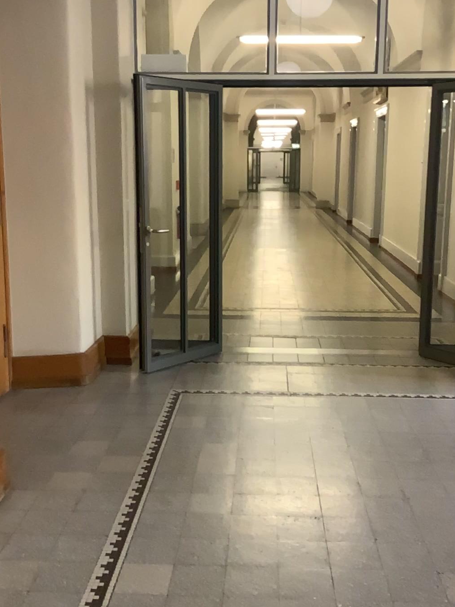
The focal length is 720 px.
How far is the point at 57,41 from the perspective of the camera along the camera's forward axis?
4545mm

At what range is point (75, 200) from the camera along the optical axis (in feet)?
16.0

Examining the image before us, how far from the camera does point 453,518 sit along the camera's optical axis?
3142 millimetres

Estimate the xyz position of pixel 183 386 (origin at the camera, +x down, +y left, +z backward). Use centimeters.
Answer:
(56, 30, -487)

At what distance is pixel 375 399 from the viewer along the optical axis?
462 cm

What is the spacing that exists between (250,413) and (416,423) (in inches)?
38.5

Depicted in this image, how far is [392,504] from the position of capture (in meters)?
3.27

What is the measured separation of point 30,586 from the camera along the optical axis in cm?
265

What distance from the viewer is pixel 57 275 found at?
4.87m

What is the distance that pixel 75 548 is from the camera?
114 inches

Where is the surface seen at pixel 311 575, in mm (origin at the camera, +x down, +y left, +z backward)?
(1015, -314, -2727)

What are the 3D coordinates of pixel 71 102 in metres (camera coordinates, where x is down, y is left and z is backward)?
(-1.34, 1.04, -4.76)

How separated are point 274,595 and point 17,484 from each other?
4.77 ft

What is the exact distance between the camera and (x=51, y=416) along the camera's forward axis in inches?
171

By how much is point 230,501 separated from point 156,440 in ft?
2.62
